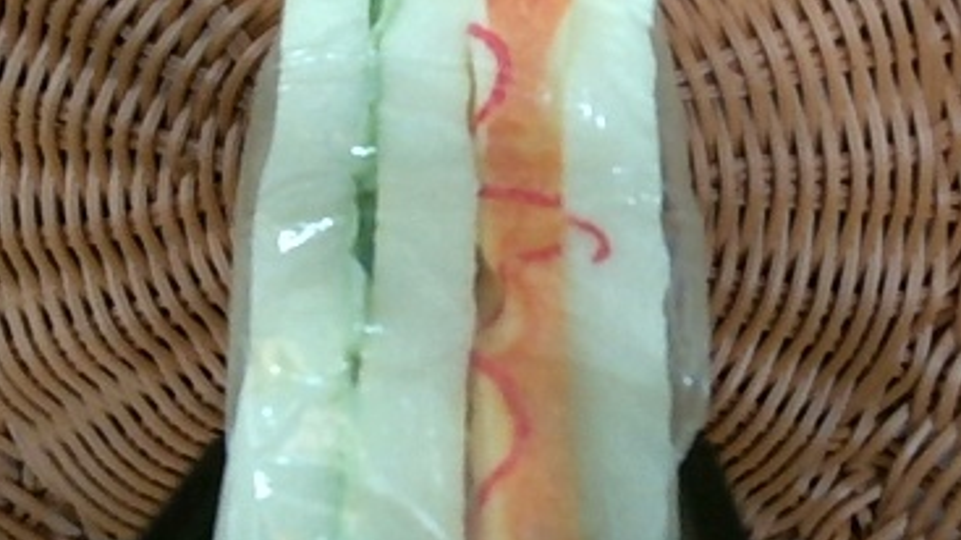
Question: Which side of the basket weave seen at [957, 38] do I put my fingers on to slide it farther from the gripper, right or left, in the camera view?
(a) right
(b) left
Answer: b

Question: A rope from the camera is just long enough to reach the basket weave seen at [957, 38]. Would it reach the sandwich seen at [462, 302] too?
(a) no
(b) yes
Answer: b

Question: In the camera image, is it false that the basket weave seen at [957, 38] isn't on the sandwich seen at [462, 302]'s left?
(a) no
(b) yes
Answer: a

